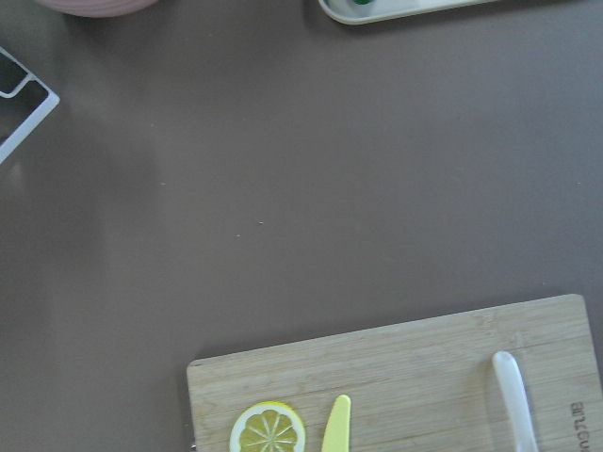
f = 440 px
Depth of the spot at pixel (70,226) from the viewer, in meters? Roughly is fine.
I'd say 0.37 m.

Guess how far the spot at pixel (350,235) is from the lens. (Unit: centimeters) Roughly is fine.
38 cm from the camera.

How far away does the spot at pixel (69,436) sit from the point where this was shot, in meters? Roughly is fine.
It's about 0.35 m away.

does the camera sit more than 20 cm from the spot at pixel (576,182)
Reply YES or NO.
YES

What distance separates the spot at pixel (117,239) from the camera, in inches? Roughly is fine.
Depth: 14 in.

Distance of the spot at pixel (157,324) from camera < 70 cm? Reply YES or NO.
YES

